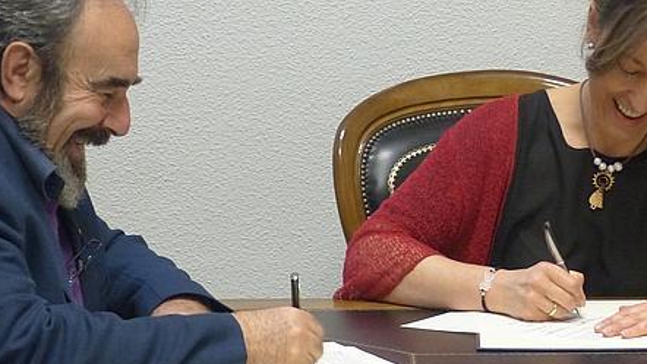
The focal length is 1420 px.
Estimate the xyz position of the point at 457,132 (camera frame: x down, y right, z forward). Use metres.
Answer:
(-0.09, 0.23, 2.48)

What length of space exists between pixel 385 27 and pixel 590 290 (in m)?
0.84

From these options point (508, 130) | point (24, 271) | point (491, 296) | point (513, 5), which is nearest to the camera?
point (24, 271)

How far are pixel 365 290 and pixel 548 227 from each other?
1.13ft

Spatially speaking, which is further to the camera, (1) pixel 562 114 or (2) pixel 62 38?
(1) pixel 562 114

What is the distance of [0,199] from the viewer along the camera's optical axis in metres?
1.60

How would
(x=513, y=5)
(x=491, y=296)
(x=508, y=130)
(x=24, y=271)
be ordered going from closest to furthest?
(x=24, y=271)
(x=491, y=296)
(x=508, y=130)
(x=513, y=5)

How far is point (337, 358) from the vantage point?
1.76 meters

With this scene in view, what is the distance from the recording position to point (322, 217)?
9.98 ft

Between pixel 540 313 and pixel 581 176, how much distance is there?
513 millimetres

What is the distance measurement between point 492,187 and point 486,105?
162 millimetres

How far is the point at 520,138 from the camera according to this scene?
249cm

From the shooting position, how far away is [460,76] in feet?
8.94

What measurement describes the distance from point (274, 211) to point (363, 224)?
2.13 ft

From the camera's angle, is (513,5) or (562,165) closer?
(562,165)

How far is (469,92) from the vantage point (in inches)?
107

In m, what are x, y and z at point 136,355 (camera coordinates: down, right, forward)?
(0.19, -0.20, 1.54)

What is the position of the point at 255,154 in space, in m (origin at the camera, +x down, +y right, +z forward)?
(-0.06, -0.14, 3.02)

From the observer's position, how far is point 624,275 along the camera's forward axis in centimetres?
241

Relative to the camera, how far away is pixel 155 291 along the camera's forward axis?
6.67ft

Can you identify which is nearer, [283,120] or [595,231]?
[595,231]

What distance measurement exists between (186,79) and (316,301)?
2.90 ft

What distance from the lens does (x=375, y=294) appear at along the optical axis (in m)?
2.27
